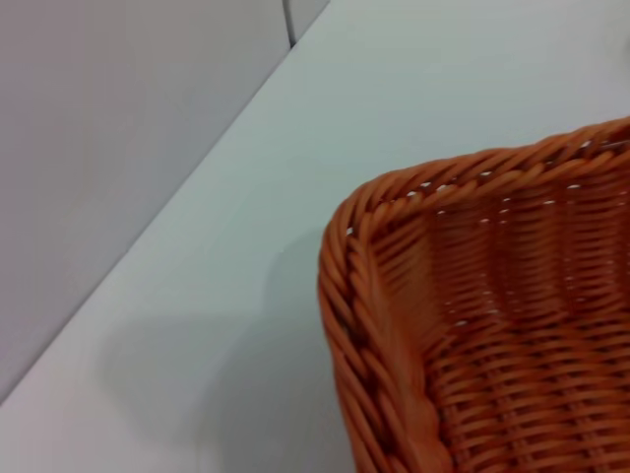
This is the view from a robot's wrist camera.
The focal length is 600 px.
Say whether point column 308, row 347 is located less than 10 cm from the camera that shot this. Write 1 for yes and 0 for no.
0
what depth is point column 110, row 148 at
approx. 24.8 cm
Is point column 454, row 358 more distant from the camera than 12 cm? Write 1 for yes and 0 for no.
1
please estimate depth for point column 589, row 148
approx. 21.3 cm
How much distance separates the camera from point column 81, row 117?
approx. 22.5 cm
